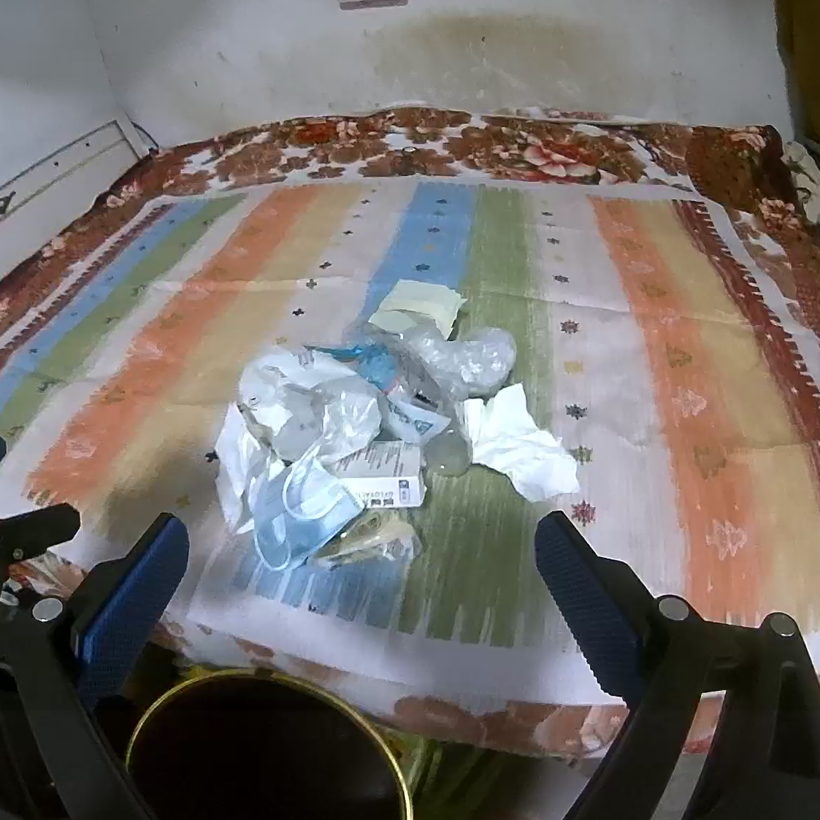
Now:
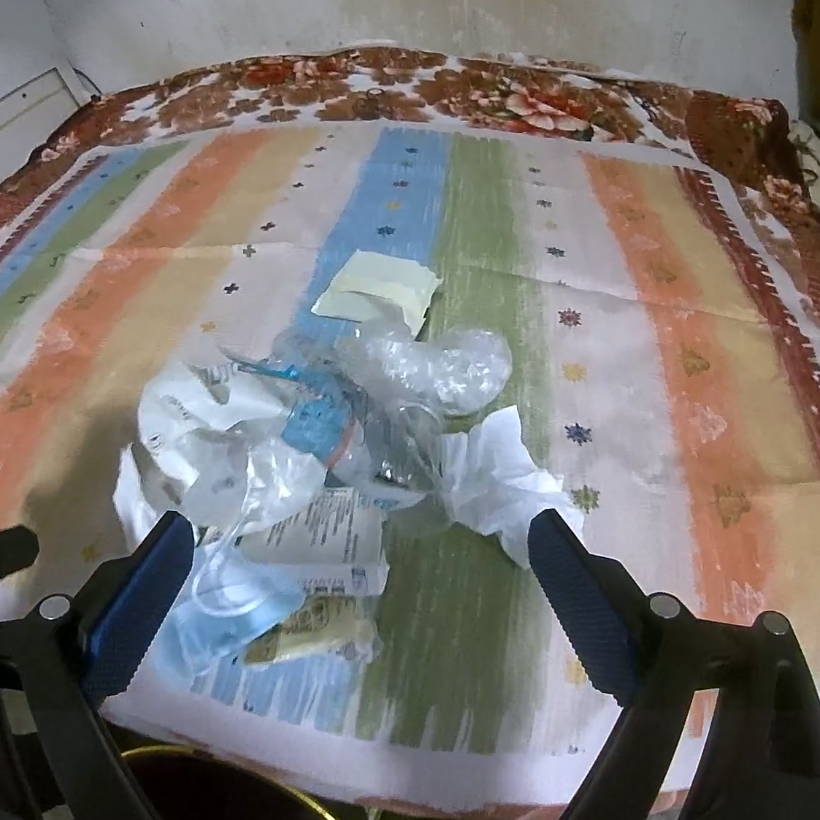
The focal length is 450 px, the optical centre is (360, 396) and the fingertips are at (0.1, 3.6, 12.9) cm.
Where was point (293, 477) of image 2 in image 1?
[358, 421]
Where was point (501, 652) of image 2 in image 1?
[516, 564]
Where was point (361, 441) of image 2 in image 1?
[405, 401]
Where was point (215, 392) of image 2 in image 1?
[302, 362]
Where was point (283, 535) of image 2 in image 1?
[348, 465]
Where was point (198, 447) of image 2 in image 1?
[292, 396]
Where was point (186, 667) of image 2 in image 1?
[264, 573]
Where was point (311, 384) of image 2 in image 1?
[372, 355]
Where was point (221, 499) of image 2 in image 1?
[305, 436]
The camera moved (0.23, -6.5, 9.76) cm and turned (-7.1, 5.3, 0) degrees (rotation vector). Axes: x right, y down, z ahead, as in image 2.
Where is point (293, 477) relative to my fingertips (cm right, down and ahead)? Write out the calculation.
In image 1: (358, 421)
Lens distortion: small
With the camera's turn undone = (358, 421) rotated by (7.1, -5.3, 0) degrees = (316, 365)
Shift in y = 365 - 477 = -112 px
Pixels from centre = 365 - 396 = -31 px
Depth = (focal length * move down - pixels from centre * move ahead) / shift = (450 * (-6.5) - (-31) * 9.76) / (-112) = (-2925 - (-302.56)) / (-112) = -2622.44 / (-112) = 23.4 cm
Right of the camera = (x - centre x) * depth / focal length = (293 - 360) * 23.4 / 450 = -3.5 cm
Down from the camera = (y - centre y) * depth / focal length = (477 - 396) * 23.4 / 450 = 4.2 cm
From the fingertips = (right, down, depth) - fingertips = (-3.5, 4.2, 23.4) - (0.1, 3.6, 12.9) = (-3.6, 0.6, 10.5) cm
Is that point where the fingertips would close? no
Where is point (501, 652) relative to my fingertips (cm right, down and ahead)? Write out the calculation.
In image 1: (516, 564)
Lens distortion: too large to triangulate
Depth ≈ 22.2 cm
Right of the camera ≈ 8.2 cm
Down from the camera ≈ 14.9 cm
From the fingertips = (right, down, depth) - fingertips = (8.2, 14.9, 22.2) - (0.1, 3.6, 12.9) = (8.1, 11.3, 9.3) cm
Is that point where the fingertips would close? no
